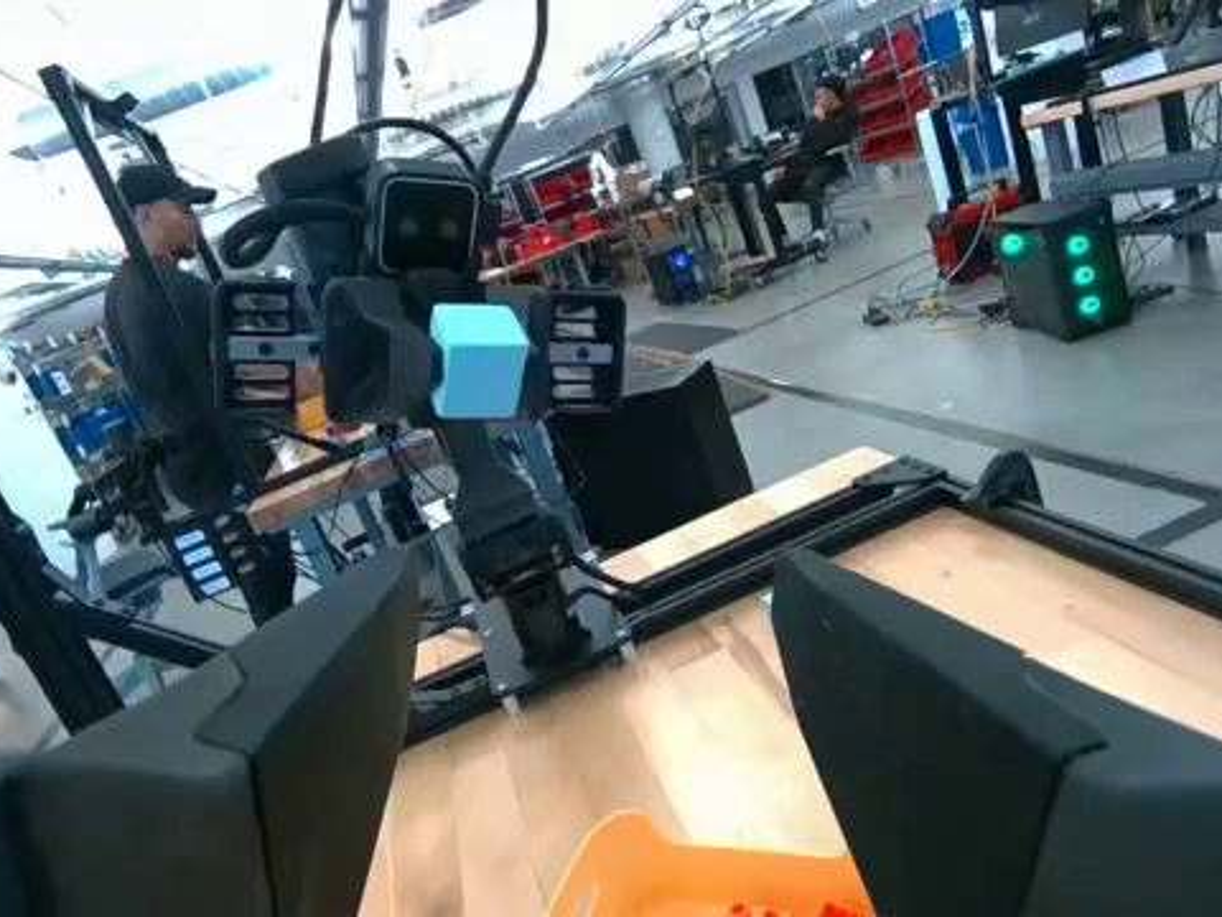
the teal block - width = 31 mm
